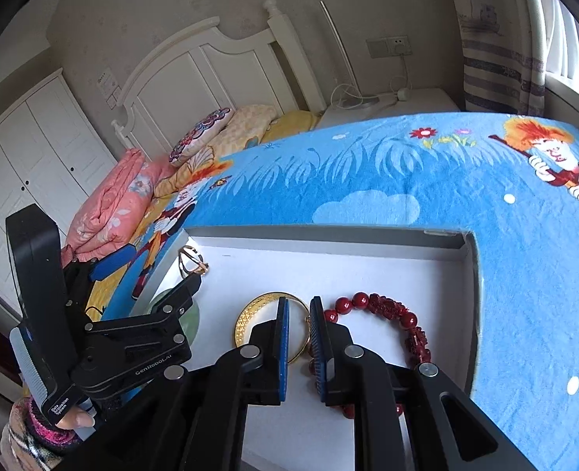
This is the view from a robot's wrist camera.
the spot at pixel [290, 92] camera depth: 0.959 m
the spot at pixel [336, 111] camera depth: 0.847 m
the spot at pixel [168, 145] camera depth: 1.427 m
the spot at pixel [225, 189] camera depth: 0.375 m
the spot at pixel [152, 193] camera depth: 1.099 m
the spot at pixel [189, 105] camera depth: 1.140 m
